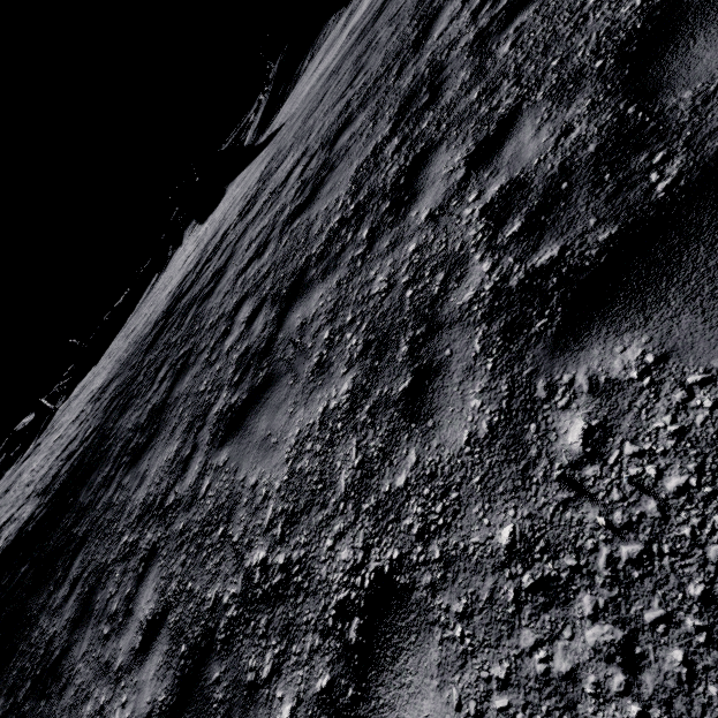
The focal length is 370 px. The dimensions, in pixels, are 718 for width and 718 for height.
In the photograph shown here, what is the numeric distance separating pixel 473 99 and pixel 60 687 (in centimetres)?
914

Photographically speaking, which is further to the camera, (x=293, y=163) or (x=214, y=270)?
(x=214, y=270)

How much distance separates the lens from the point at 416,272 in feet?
10.4

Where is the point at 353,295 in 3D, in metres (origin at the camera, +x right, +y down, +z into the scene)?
(-0.06, -0.66, 3.83)

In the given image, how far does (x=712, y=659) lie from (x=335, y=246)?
4555 millimetres

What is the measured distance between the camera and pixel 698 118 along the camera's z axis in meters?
1.93

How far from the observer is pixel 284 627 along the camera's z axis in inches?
100

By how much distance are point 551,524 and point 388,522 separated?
0.96 metres

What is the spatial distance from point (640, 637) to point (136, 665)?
15.5 ft

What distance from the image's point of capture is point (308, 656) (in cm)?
228

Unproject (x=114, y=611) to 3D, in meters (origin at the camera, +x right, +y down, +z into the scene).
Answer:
(-3.23, 3.33, 4.92)

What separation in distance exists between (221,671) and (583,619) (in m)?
2.76

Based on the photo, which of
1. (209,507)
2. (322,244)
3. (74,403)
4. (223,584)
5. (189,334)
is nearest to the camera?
(223,584)

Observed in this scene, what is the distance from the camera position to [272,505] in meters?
3.24

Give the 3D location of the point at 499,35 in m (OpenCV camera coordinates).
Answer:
(1.55, -3.57, 4.03)

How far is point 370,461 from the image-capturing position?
2588 mm

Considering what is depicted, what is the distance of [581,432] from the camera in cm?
168

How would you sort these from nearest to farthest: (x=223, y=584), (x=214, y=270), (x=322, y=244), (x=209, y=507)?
(x=223, y=584), (x=209, y=507), (x=322, y=244), (x=214, y=270)

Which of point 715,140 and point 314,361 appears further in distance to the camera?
point 314,361

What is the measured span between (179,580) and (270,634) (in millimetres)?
1898

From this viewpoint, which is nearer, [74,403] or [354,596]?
[354,596]

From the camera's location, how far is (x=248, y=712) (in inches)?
96.7

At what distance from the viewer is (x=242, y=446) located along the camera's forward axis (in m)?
4.18
